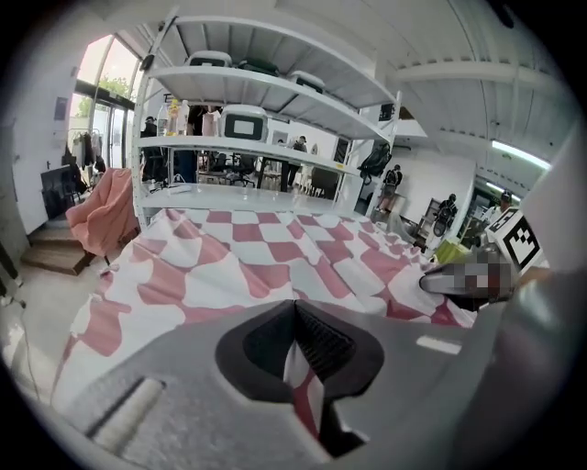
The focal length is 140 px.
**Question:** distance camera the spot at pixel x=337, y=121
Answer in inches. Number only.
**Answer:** 41.1

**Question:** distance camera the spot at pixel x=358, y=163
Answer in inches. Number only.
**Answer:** 62.4

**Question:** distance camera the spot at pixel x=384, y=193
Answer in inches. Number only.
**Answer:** 158.5

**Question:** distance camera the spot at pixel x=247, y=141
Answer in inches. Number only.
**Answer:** 27.3

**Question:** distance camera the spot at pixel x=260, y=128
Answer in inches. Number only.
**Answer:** 29.7

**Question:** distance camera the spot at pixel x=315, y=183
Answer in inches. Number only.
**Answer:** 91.7

